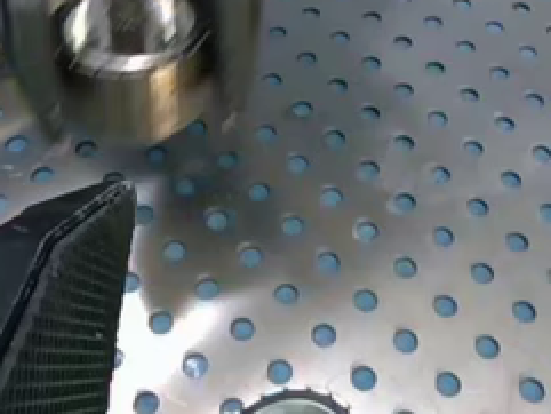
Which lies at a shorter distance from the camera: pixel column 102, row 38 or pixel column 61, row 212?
pixel column 61, row 212
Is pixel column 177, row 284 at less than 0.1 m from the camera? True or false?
false
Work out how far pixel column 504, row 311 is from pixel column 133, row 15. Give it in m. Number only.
0.124
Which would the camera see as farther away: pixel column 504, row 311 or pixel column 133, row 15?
pixel column 504, row 311
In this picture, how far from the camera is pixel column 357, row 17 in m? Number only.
0.276
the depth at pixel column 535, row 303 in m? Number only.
0.223
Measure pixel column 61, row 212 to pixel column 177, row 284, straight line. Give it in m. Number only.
0.136
